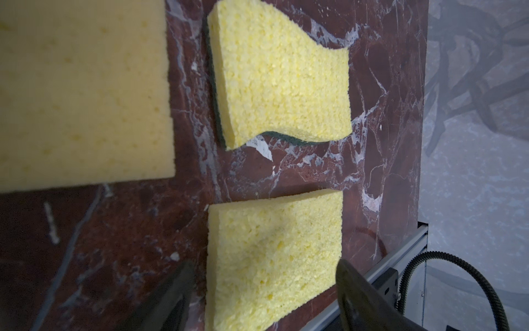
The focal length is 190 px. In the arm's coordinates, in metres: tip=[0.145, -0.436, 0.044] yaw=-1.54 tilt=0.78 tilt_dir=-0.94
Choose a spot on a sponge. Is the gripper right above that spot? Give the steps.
Sponge: at (272, 258)
Where the gripper would land: (246, 257)
Gap right in the picture ≈ 0.020 m
Gap up in the picture ≈ -0.008 m
Picture right, in the arm's axes = (cos(yaw), sin(yaw)) = (cos(-1.54), sin(-1.54)) = (0.031, -1.000)
Picture up, in the arm's axes = (-sin(yaw), cos(yaw)) = (1.000, 0.031)
Move = gap right · picture right + gap up · picture up = 0.020 · (0.031, -1.000) + (-0.008) · (1.000, 0.031) = (-0.007, -0.020) m
Goal = tip + move = (0.145, -0.436) + (-0.007, -0.020) = (0.138, -0.456) m
Distance to move = √((-0.007)² + (-0.020)²) = 0.021 m
Lined up (within 0.02 m)? 0.021 ≥ 0.02, so no
